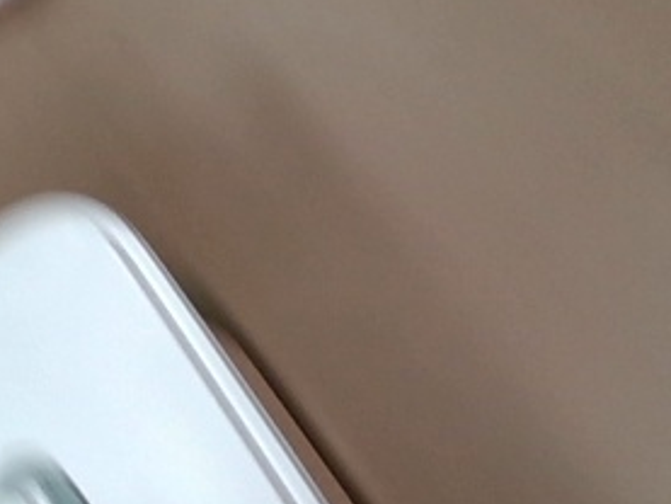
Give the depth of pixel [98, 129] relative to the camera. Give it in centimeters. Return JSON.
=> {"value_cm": 61.0}
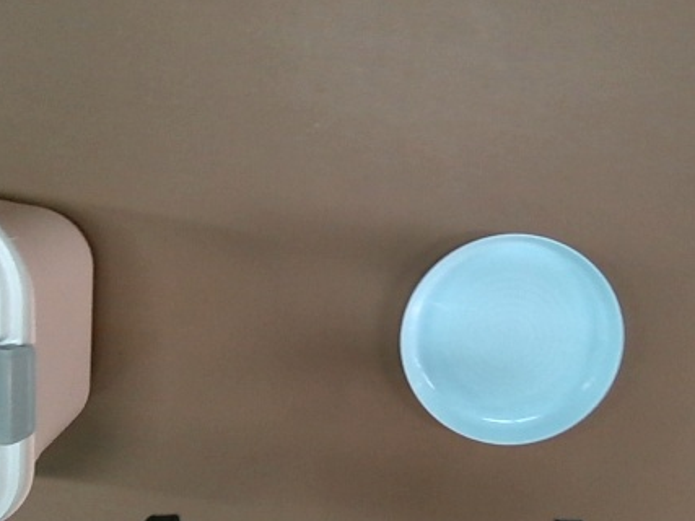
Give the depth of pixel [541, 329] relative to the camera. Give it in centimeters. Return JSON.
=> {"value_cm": 51.8}
